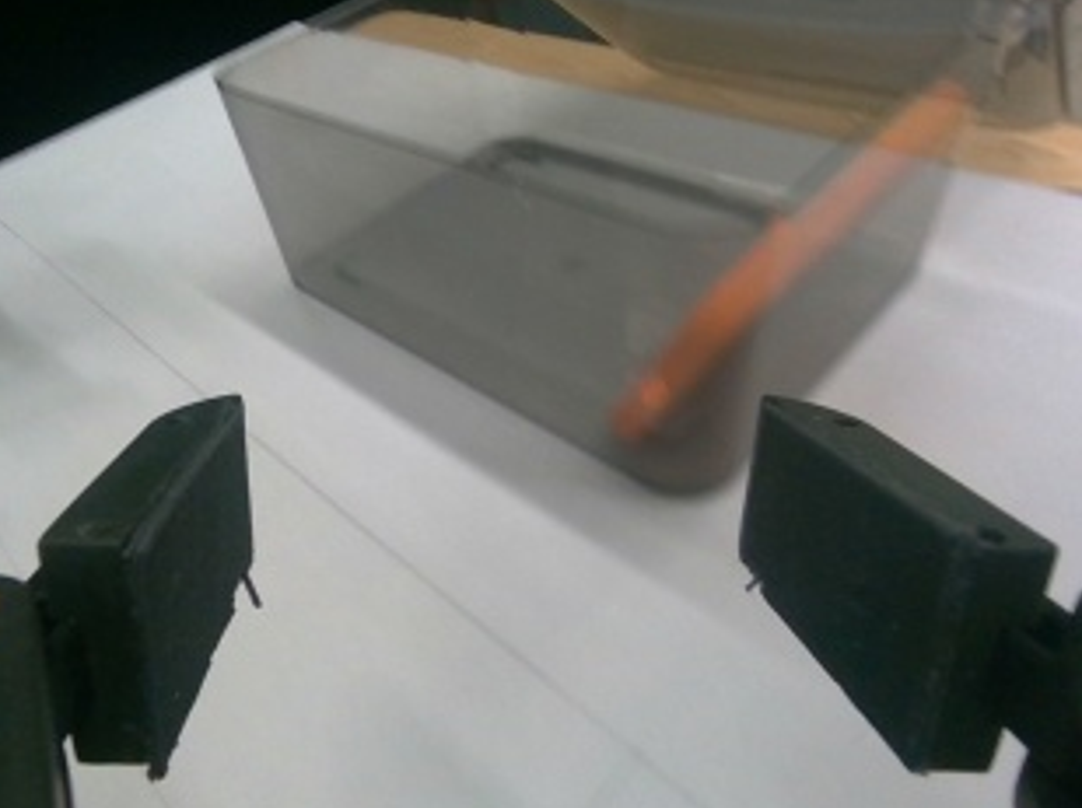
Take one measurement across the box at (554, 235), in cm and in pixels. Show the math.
True size: about 24.8 cm
Endpoints: (263, 198), (906, 280)
Size in the image = sqrt((906 - 263)^2 + (280 - 198)^2) = 648 px
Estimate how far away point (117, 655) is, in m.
0.069
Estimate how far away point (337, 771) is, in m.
0.199
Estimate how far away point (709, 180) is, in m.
0.360
